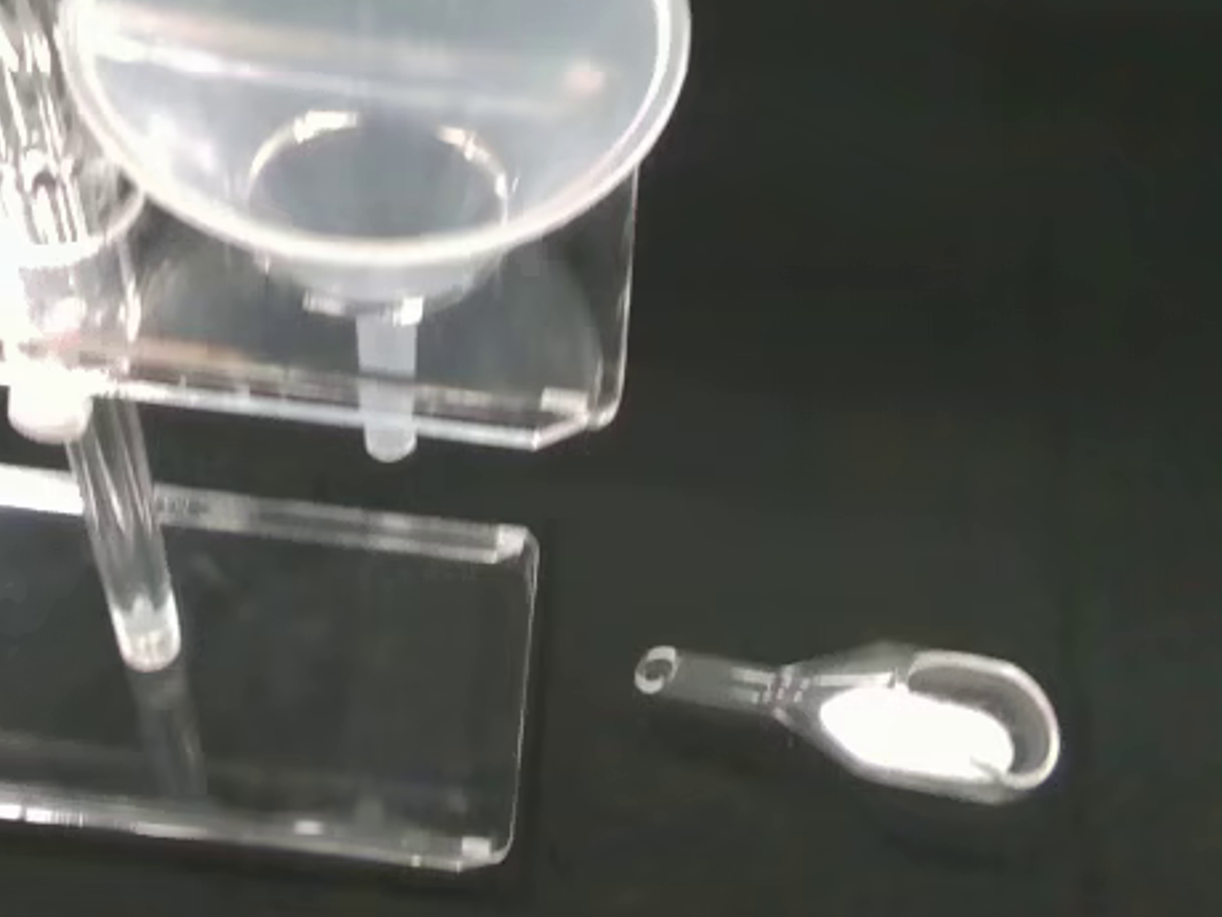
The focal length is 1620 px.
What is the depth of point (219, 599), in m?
0.435
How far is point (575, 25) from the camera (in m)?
0.252
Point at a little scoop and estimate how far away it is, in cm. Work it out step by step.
Position in the image: (941, 724)
Opposite edges: (640, 662), (1057, 745)
Size in pixels = sqrt((1057 - 640)^2 + (745 - 662)^2) = 425 px
Real size: about 10.6 cm
Distance from the camera = focal length * real size / size in pixels = 1620 * 10.6 / 425 = 40.4 cm
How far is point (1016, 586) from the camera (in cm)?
45.1
